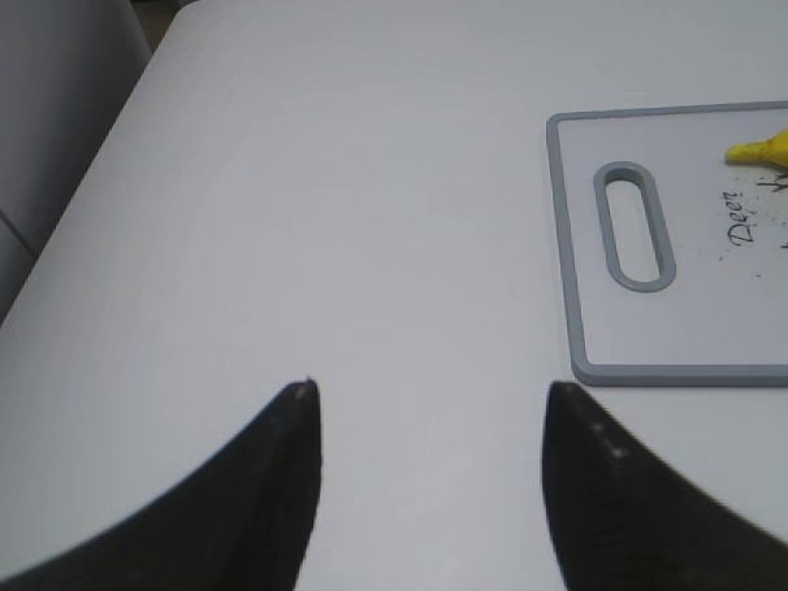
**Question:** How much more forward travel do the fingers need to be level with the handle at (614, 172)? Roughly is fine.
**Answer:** 347 millimeters

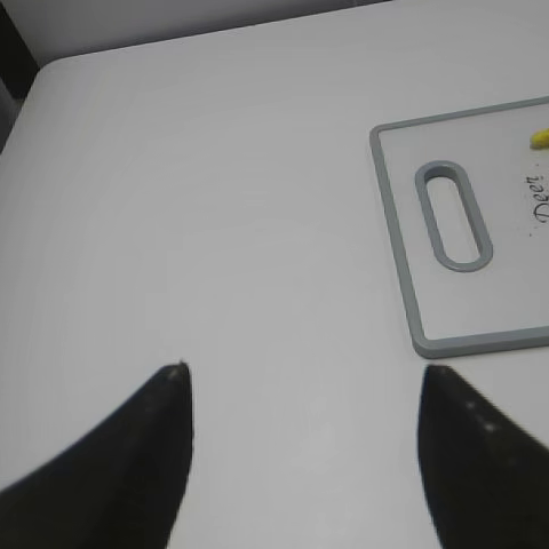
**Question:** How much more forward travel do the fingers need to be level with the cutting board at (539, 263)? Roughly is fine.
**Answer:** 261 millimeters

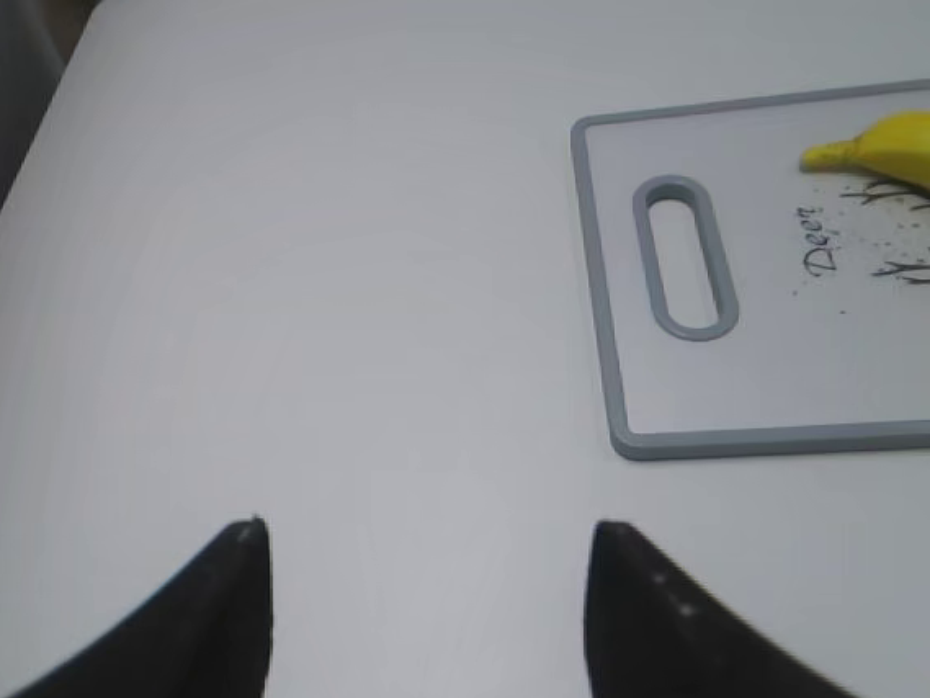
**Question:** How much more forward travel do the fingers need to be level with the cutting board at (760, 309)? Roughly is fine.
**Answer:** 279 millimeters

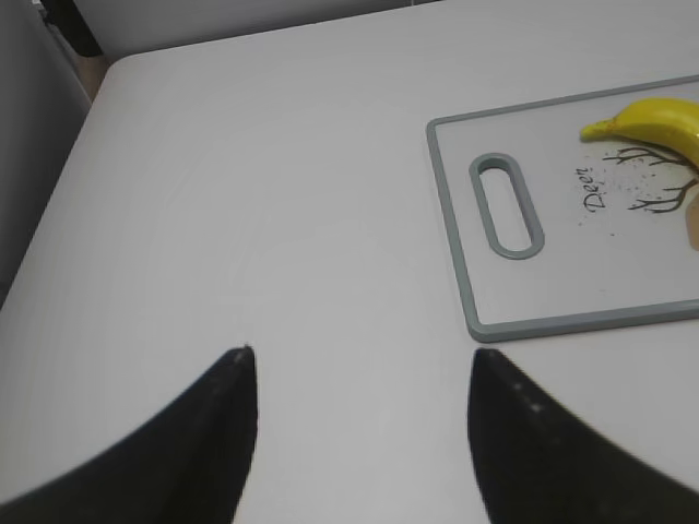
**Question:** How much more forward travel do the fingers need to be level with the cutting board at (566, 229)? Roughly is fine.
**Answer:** 280 millimeters

